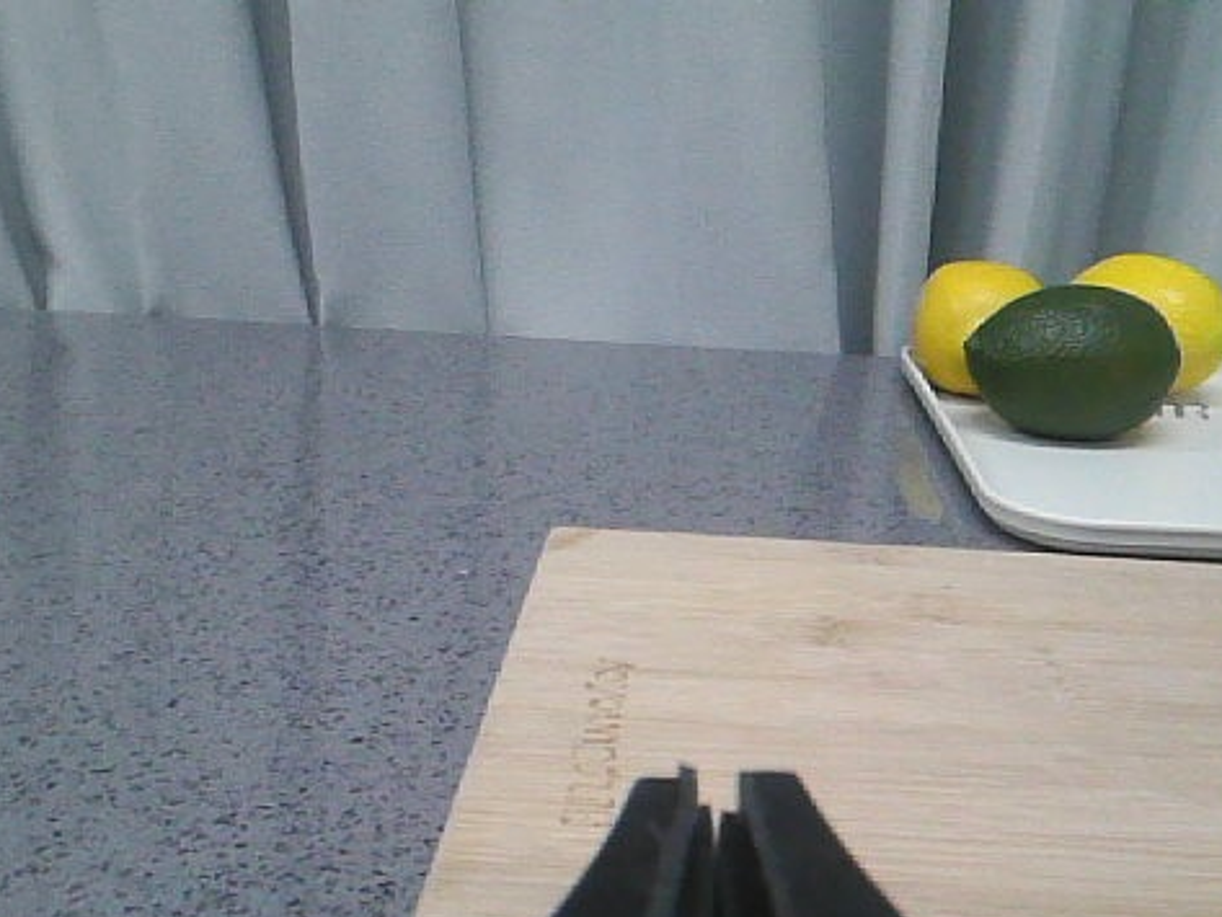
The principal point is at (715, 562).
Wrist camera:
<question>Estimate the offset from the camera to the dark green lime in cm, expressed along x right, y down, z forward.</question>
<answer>14.3, -8.2, 51.2</answer>
